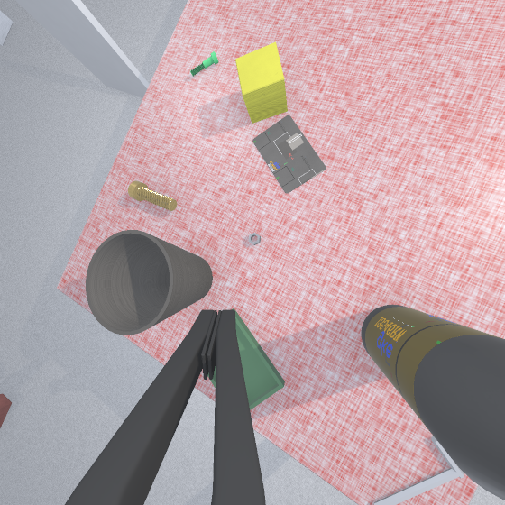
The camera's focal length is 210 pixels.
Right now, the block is 9.4 in from the gripper tips.
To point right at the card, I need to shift 2.6 in to the right and 4.5 in up.
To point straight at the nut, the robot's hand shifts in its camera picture up.
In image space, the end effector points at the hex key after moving down.
